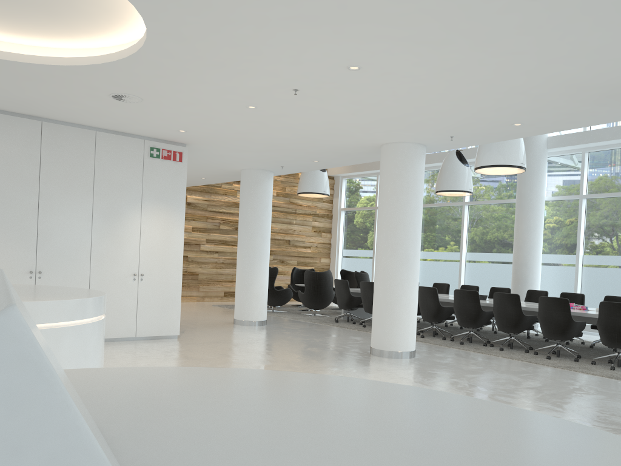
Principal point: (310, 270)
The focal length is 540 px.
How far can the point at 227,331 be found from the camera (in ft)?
31.7

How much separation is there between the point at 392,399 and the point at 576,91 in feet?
16.3

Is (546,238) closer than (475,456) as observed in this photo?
No

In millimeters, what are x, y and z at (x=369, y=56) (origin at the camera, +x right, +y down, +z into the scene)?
(499, -1821, 4588)

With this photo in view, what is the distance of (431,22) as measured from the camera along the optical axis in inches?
153

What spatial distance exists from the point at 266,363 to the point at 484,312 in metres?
4.34

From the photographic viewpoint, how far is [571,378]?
6.87 metres

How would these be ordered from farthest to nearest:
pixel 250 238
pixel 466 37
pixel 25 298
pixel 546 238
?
pixel 546 238
pixel 250 238
pixel 466 37
pixel 25 298

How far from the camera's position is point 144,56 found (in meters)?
4.85

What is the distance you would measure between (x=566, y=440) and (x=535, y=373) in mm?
6568

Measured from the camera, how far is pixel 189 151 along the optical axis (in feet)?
30.2

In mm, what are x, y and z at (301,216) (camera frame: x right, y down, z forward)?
(-289, -1774, 17690)

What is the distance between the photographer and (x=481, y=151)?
9.33 metres

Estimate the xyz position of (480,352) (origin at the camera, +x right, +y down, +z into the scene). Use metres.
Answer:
(2.72, 1.31, 8.63)

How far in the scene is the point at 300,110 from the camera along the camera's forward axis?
6.32 metres

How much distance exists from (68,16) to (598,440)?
504 centimetres

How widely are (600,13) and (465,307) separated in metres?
6.33

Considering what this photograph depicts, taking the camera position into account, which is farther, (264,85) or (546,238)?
(546,238)

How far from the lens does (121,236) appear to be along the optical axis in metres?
7.98

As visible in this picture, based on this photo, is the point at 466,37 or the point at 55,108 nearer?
the point at 466,37

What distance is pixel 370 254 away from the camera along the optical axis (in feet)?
57.9

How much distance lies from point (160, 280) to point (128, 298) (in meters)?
0.57

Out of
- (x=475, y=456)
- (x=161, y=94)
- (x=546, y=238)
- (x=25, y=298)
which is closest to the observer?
(x=475, y=456)
